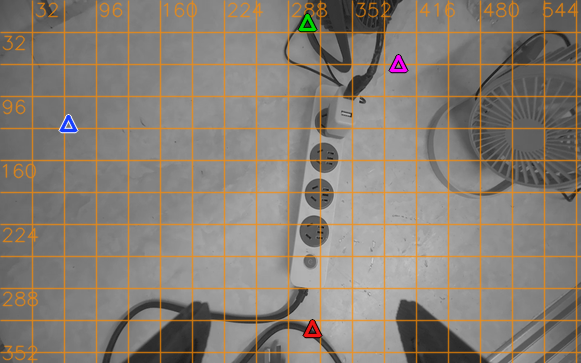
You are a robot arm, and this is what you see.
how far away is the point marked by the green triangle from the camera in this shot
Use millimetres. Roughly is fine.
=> Approx. 298 millimetres.
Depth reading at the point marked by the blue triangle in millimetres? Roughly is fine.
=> Approx. 282 millimetres.
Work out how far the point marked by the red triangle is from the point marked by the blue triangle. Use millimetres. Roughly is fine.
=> Approx. 426 millimetres.
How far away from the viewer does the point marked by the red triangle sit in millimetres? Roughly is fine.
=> Approx. 274 millimetres.
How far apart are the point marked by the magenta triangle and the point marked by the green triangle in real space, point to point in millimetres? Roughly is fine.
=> Approx. 146 millimetres.
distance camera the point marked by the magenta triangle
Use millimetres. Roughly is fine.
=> Approx. 305 millimetres.
